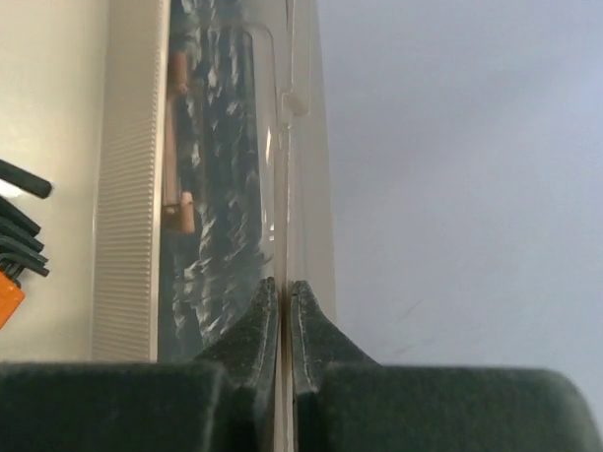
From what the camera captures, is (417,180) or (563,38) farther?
(417,180)

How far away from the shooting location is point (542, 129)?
0.481m

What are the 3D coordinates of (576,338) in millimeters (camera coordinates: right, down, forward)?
(306, 125, 477)

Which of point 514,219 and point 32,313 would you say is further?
point 514,219

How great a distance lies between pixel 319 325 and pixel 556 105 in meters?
0.489

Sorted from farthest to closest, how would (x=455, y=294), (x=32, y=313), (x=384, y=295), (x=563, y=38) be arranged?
1. (x=384, y=295)
2. (x=455, y=294)
3. (x=563, y=38)
4. (x=32, y=313)

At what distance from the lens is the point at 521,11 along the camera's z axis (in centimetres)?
48.3

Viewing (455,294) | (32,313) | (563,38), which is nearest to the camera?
(32,313)

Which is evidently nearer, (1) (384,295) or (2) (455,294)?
(2) (455,294)

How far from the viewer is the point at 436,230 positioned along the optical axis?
55.1 centimetres

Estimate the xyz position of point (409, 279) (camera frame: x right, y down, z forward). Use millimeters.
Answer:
(144, 71, 575)

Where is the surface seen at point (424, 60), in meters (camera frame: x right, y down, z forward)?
(0.154, -0.209, 0.544)

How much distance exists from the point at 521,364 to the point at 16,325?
51.7 cm

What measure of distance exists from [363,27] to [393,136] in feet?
0.513

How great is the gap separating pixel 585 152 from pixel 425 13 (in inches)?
9.90

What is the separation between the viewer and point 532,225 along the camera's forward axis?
493 millimetres

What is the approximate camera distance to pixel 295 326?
9.8cm

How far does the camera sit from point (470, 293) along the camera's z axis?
1.755ft

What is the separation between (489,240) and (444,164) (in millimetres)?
107

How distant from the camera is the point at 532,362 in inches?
19.79

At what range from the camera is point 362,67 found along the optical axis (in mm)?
589

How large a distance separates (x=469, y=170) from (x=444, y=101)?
0.091 m

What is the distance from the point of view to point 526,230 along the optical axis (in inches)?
19.55
